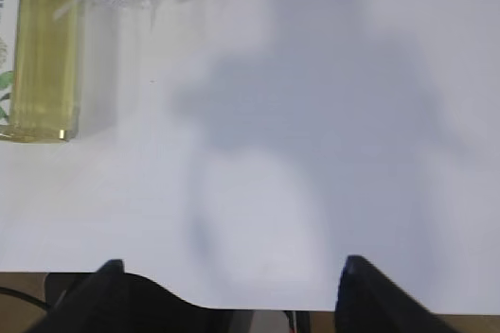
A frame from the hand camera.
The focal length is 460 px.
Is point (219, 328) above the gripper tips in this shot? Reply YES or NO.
NO.
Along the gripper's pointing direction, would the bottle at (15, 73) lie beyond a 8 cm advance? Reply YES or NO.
YES.
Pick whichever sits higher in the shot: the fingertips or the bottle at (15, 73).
The bottle at (15, 73).
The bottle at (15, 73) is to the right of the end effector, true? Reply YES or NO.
NO.
